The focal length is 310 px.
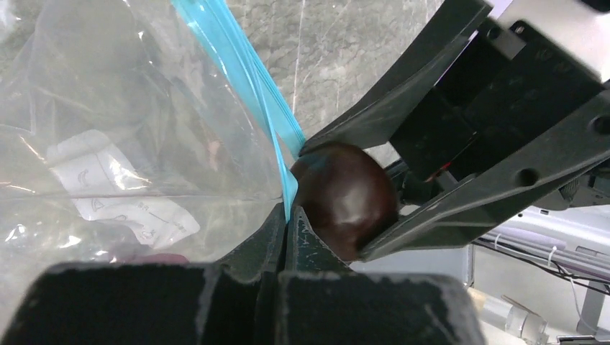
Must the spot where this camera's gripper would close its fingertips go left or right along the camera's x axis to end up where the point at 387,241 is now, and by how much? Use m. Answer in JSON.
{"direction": "right", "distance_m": 0.045}

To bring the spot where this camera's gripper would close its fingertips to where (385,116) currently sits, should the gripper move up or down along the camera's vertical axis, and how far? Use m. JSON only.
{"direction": "up", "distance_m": 0.052}

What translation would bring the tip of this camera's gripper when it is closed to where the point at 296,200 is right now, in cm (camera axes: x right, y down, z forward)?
(0.2, -0.5, 0.3)

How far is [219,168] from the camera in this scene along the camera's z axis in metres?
0.328

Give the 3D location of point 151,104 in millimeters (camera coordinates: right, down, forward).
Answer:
(-137, -63, 276)

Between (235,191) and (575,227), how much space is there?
0.721 metres

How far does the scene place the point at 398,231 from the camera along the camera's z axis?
0.145 meters

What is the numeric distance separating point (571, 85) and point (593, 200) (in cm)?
18.2

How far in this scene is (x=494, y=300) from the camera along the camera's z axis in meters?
0.792

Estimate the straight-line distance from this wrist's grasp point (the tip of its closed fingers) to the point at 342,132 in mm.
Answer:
56

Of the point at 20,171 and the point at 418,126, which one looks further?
the point at 20,171

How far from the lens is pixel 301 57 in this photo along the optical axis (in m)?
0.375

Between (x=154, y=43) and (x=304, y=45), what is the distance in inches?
6.86

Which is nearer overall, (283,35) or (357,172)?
(357,172)

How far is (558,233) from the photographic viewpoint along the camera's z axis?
2.212 ft

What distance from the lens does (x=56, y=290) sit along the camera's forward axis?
32 mm

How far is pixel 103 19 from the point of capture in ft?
0.797

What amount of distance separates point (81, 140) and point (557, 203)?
1.324ft

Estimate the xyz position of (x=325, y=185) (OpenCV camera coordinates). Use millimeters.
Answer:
(10, 5, 150)

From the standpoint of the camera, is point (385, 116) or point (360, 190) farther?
point (385, 116)

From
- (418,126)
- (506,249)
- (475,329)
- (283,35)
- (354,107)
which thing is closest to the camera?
(475,329)

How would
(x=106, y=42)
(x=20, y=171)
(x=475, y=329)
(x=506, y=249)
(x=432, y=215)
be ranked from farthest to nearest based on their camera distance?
(x=506, y=249)
(x=106, y=42)
(x=20, y=171)
(x=432, y=215)
(x=475, y=329)

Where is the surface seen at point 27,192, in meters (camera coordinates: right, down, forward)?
(-0.208, 0.013, 0.230)

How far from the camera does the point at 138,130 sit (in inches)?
10.73

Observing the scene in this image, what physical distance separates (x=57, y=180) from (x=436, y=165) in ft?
0.923

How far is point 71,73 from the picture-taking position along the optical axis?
236mm

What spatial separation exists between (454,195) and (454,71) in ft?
0.281
